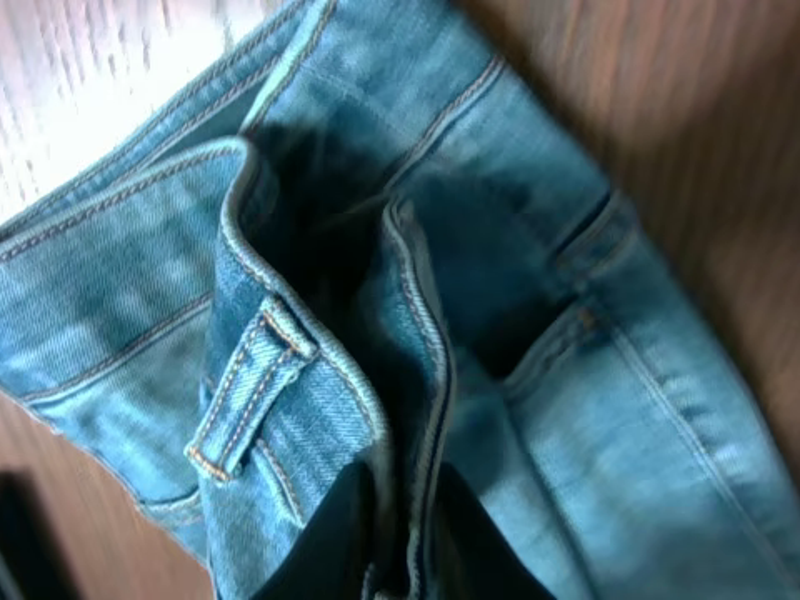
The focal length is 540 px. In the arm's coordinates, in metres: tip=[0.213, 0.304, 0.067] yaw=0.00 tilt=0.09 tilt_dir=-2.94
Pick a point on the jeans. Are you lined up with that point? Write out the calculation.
Jeans: pixel (342, 277)
Where the gripper would land: (419, 306)
Error right in the picture ≈ -0.020 m
Error up in the picture ≈ 0.013 m
Picture right, in the arm's axes = (cos(yaw), sin(yaw)) = (cos(0.00), sin(0.00)) = (1.000, 0.000)
Picture up, in the arm's axes = (-sin(yaw), cos(yaw)) = (0.000, 1.000)
Move = error right × picture right + error up × picture up = -0.020 × (1.000, 0.000) + 0.013 × (0.000, 1.000) = (-0.020, 0.013) m
Goal = tip + move = (0.213, 0.304) + (-0.020, 0.013) = (0.193, 0.317) m
Distance to move = √((-0.020)² + 0.013²) = 0.024 m
Lined up (within 0.02 m)? 0.024 ≥ 0.02, so no
